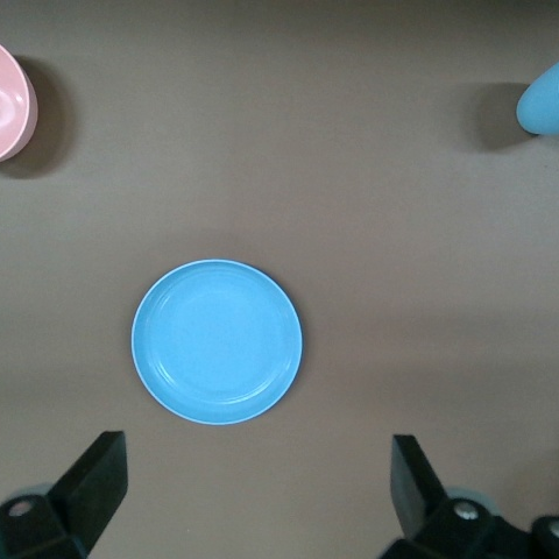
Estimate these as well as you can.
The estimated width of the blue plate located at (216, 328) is 0.199 metres.
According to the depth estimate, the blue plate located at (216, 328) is 0.542 metres from the camera.
